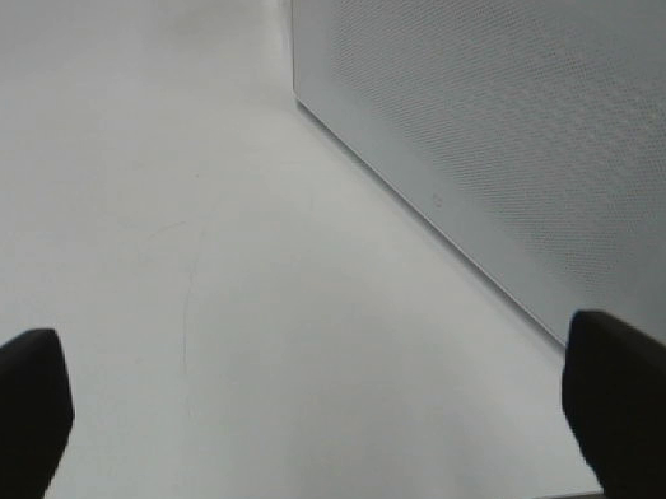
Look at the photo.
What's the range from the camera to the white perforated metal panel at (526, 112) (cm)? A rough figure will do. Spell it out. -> Thirty-three centimetres.
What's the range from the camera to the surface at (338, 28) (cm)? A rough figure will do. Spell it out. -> Forty-four centimetres.
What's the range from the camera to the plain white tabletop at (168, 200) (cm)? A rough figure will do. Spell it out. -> Forty-eight centimetres.
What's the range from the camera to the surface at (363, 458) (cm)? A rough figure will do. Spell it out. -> Thirty-six centimetres.
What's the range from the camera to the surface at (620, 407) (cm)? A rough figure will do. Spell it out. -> Eleven centimetres.
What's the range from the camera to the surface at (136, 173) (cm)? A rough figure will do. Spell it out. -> Forty-nine centimetres.
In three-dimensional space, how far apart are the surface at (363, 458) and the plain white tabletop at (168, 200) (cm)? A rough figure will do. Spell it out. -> Twenty-four centimetres.
